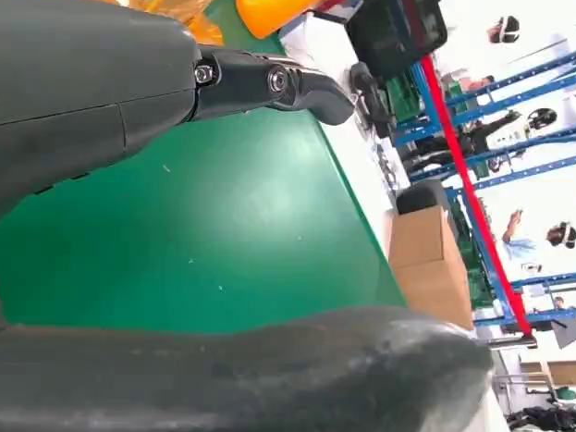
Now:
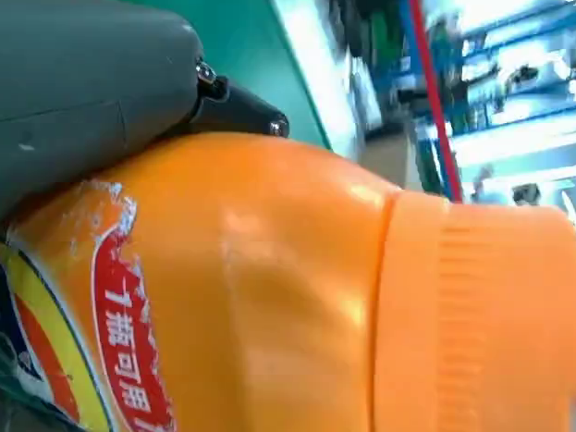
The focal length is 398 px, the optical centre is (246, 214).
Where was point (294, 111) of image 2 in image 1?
[325, 189]
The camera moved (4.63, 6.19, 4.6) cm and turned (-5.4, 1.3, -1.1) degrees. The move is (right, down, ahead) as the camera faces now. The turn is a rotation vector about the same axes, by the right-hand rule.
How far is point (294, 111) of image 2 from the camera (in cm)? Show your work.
Same point in image 1: (325, 189)
Lens distortion: small
Without the rotation = (325, 189) rotated by (5.4, -1.3, 1.1) degrees = (317, 153)
Disparity in y = 153 - 111 = 42 px
Pixels from centre = 153 - 214 = -61 px
Depth = (focal length × move down - pixels from centre × move ahead) / disparity = (398 × 6.19 - (-61) × 4.6) / 42 = (2463.62 - (-280.6)) / 42 = 2744.22 / 42 = 65.3 cm
